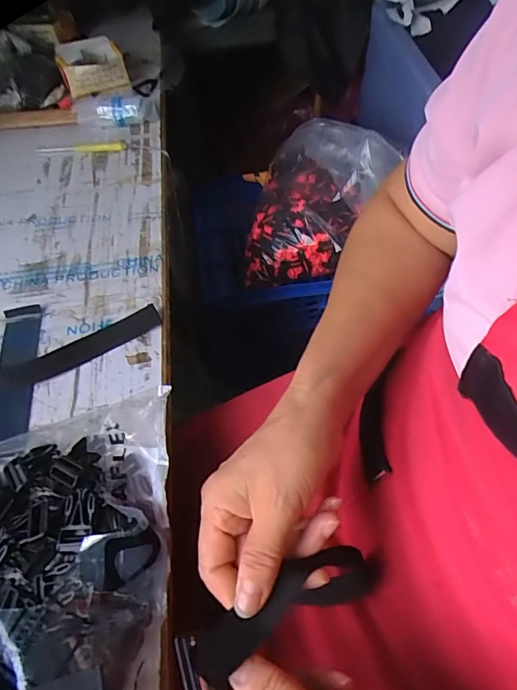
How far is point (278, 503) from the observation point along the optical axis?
0.849 ft

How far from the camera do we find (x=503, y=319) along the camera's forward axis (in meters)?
0.204

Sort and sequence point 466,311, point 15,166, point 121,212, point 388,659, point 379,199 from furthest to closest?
point 15,166 > point 121,212 > point 379,199 > point 388,659 > point 466,311

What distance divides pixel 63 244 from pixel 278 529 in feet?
1.468

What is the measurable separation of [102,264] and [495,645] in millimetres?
491

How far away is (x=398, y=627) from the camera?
315 mm

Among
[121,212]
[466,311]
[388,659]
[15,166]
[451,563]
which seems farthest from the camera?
[15,166]

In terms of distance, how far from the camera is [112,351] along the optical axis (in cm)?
47.0

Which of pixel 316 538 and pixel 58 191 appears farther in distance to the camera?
pixel 58 191

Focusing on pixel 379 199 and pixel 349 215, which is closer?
pixel 379 199

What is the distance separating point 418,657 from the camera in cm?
29.9

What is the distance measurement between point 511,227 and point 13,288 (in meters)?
0.504

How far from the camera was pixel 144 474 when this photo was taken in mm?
385

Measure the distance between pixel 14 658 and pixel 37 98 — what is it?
0.742 meters

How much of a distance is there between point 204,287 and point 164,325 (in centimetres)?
24.7

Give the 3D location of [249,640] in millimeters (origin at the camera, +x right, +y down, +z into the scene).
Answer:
(-5, 155, 245)

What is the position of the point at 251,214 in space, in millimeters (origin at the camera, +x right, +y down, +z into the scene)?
(-13, -246, 876)

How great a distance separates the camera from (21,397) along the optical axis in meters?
0.440

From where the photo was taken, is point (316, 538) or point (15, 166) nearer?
point (316, 538)

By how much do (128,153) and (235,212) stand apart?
0.887ft

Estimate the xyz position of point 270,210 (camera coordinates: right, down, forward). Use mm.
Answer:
(18, -208, 719)

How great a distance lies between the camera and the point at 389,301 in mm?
345

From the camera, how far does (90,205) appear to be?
0.600 meters
